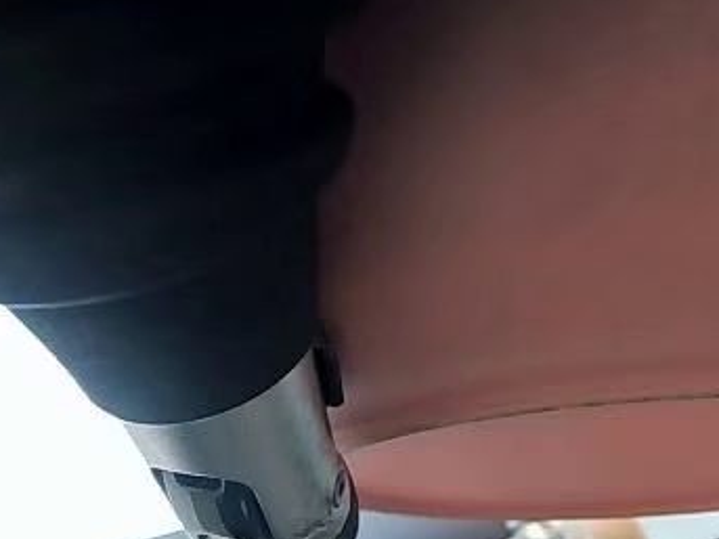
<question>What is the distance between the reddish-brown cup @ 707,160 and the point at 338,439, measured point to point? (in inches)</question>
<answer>Best guess: 2.7 in.</answer>
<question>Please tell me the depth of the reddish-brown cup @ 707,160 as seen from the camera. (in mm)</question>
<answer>73 mm or so.</answer>
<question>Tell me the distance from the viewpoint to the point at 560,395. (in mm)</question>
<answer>I'd say 86 mm.</answer>
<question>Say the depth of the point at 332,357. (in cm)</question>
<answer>Close to 9.2 cm.</answer>
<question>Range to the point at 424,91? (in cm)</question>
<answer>It's roughly 7.9 cm from the lens.</answer>
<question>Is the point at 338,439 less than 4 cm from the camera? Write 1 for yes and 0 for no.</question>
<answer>0</answer>
